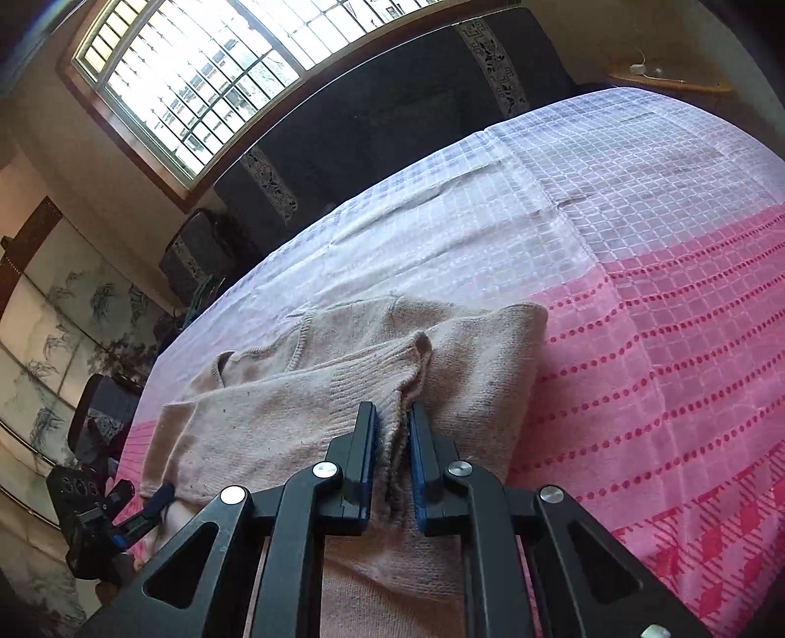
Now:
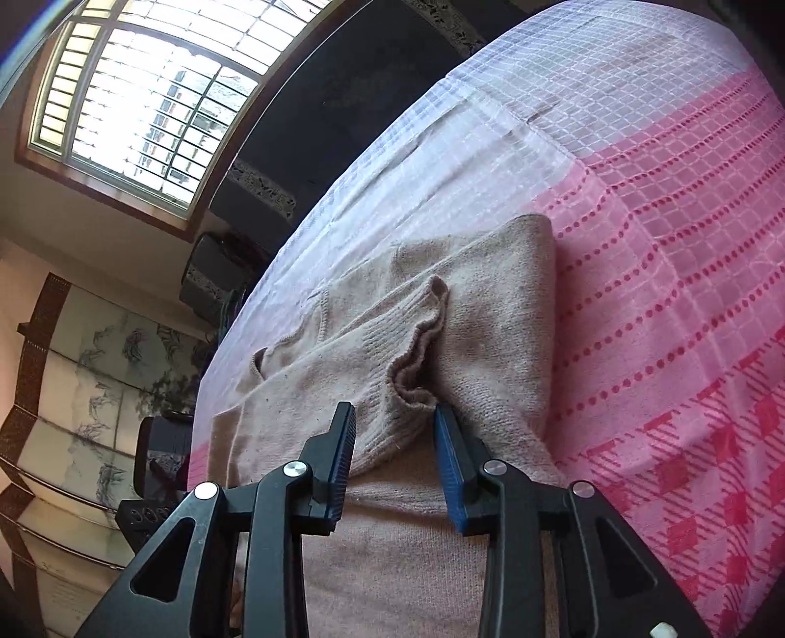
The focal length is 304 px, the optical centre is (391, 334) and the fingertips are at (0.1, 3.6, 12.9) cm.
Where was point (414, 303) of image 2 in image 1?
[393, 354]
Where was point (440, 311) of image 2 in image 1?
[419, 372]
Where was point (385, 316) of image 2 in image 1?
[360, 362]
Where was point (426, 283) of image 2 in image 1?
[410, 339]
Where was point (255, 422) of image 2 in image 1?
[206, 428]
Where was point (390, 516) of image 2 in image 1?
[332, 565]
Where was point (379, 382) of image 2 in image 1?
[337, 428]
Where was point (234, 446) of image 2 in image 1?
[178, 443]
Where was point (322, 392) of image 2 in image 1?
[280, 423]
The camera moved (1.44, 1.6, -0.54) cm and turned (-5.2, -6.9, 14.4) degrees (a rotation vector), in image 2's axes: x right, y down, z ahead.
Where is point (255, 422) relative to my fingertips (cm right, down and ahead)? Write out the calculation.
Match in image 1: (206, 428)
Lens distortion: too large to triangulate
Depth by eye ≈ 27.8 cm
Right of the camera ≈ -13.8 cm
Down from the camera ≈ 9.0 cm
From the fingertips = (right, down, depth) - fingertips = (-13.8, 9.0, 27.8) - (0.1, 3.6, 12.9) = (-13.9, 5.4, 14.9) cm
Is that point where the fingertips would close? no
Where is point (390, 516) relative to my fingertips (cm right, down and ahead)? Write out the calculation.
Match in image 1: (332, 565)
Lens distortion: noticeable, but triangulation still works here
Corrected for the turn = (332, 565) rotated by (5.2, 6.9, -14.4) degrees = (423, 526)
Disparity in x = 423 - 390 = 33 px
Pixels from centre = 423 - 391 = 32 px
Depth = (focal length × move right - pixels from centre × move ahead) / disparity = (304 × 1.44 - 32 × (-0.54)) / 33 = (437.76 - (-17.28)) / 33 = 455.04 / 33 = 13.8 cm
Right of the camera ≈ 0.0 cm
Down from the camera ≈ 9.5 cm
From the fingertips = (right, down, depth) - fingertips = (0.0, 9.5, 13.8) - (0.1, 3.6, 12.9) = (-0.1, 5.9, 0.9) cm
Is that point where the fingertips would close? no
